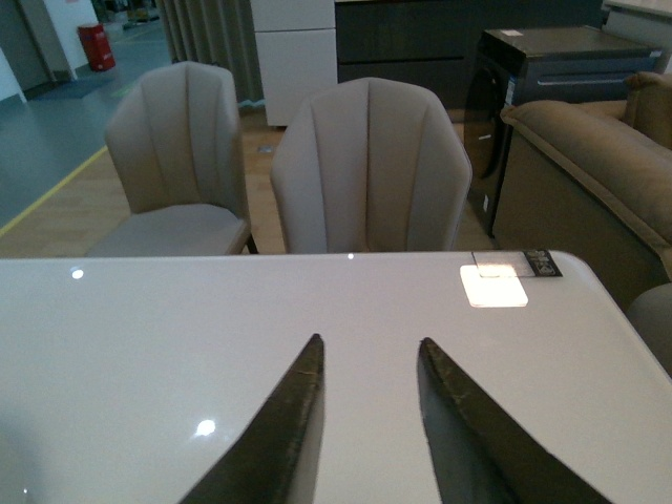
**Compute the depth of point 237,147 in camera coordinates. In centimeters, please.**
Approximately 131.3 cm.

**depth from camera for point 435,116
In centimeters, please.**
Close to 97.0 cm.

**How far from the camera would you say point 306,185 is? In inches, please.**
I'd estimate 39.3 in.

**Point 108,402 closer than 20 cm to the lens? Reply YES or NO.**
NO.

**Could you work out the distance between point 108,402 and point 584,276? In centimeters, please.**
75.3 cm

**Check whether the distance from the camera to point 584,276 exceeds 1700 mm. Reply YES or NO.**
NO.

